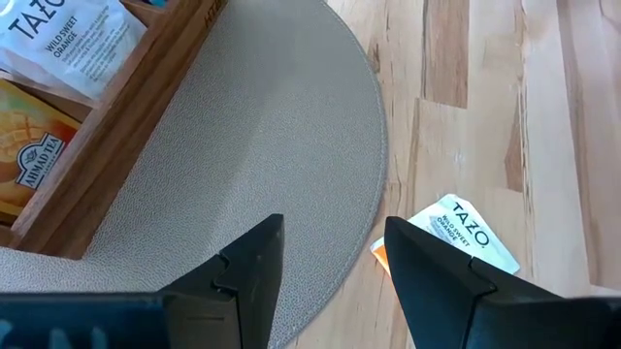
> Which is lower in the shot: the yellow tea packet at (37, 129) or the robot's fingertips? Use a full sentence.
In the shot, the robot's fingertips appear lower than the yellow tea packet at (37, 129).
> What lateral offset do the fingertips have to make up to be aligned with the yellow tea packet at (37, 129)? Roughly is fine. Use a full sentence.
The left/right gap between the gripper fingers and the yellow tea packet at (37, 129) measures 167 mm to the left.
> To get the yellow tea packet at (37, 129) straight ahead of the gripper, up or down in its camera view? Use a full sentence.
Judging by the wrist camera, the tool tip reaches alignment with the yellow tea packet at (37, 129) by moving up.
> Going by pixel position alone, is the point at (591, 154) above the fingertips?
Yes.
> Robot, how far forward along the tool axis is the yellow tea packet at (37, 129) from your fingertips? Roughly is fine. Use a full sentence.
The yellow tea packet at (37, 129) lies ahead of the gripper tips, along the gripper axis, by 79 mm.
